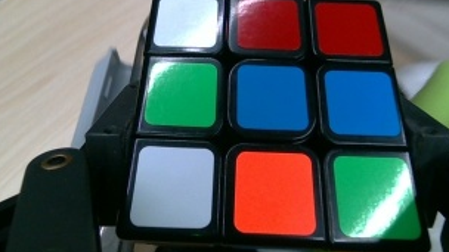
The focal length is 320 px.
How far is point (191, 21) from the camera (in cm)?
8.6
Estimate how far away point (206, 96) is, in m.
0.076
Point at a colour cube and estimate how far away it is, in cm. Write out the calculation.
Position in the image: (271, 164)
Opposite edges: (136, 117), (402, 128)
Span in the image = √((402 - 136)² + (128 - 117)²) = 266 px
Physical span ≈ 6.1 cm
Depth = focal length × physical span / span in the image = 320 × 6.1 / 266 = 7.3 cm
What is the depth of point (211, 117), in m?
0.074
